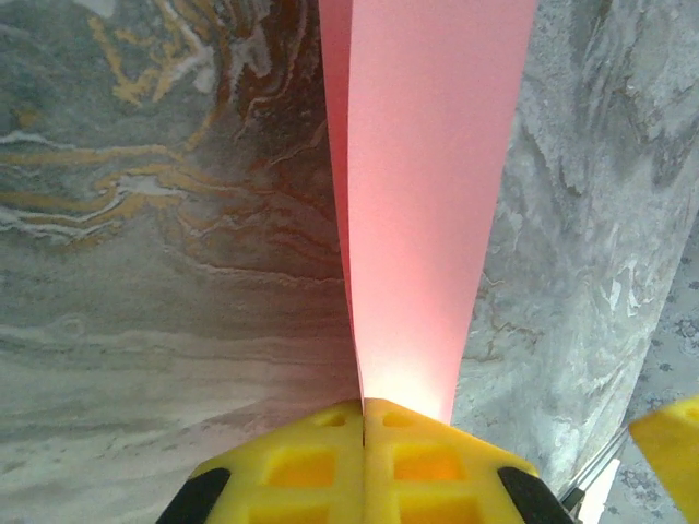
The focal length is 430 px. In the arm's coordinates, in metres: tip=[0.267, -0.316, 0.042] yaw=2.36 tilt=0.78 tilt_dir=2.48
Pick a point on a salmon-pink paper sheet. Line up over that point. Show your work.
Salmon-pink paper sheet: at (423, 73)
Going straight down, the gripper lands at: (286, 370)
Error right in the image ≈ 0.043 m
Error up in the image ≈ 0.073 m
Image right, in the arm's axes = (cos(yaw), sin(yaw)) = (cos(2.36), sin(2.36)) = (-0.710, 0.704)
Image up, in the arm's axes = (-sin(yaw), cos(yaw)) = (-0.704, -0.710)
Move = error right × image right + error up × image up = 0.043 × (-0.710, 0.704) + 0.073 × (-0.704, -0.710) = (-0.082, -0.022) m
Target = tip + move = (0.267, -0.316) + (-0.082, -0.022) = (0.185, -0.338) m
Length of the move = √((-0.082)² + (-0.022)²) = 0.085 m
Lined up before the move (within 0.02 m)? 0.085 ≥ 0.02, so no
